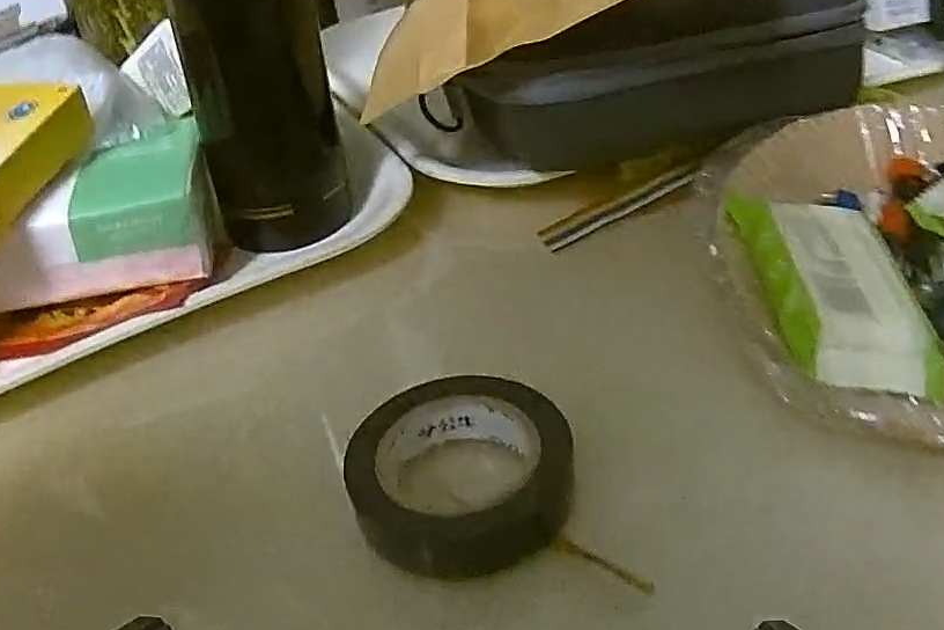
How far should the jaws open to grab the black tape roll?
~0.071 meters

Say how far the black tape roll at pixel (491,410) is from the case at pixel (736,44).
~0.207 meters

